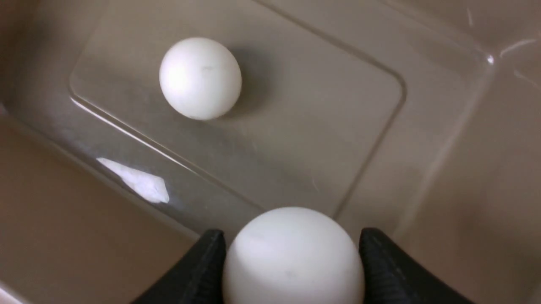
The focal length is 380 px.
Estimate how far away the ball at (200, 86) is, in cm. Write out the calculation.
Real size ≈ 3.9 cm
Opposite edges: (200, 37), (200, 119)
Apparent size = 119 − 37 = 82 px
Distance from the camera = focal length × real size ÷ apparent size = 380 × 3.9 ÷ 82 = 18.1 cm
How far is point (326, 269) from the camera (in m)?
0.095
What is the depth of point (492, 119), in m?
0.180
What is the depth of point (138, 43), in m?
0.214
